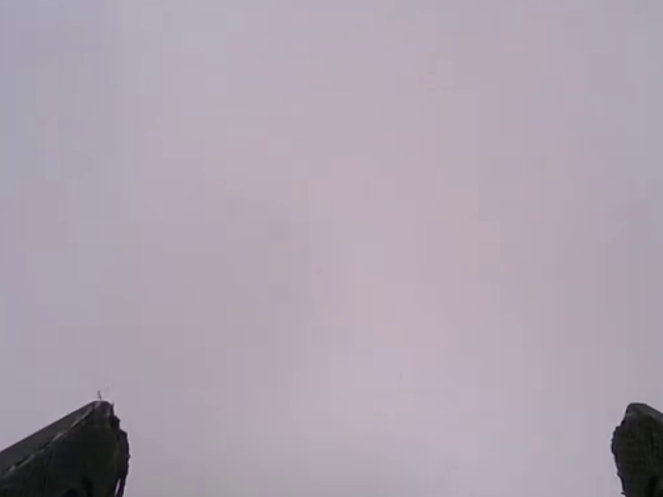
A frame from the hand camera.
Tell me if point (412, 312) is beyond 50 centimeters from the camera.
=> No.
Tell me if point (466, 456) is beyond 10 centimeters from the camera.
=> Yes.
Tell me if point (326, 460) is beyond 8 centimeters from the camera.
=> Yes.
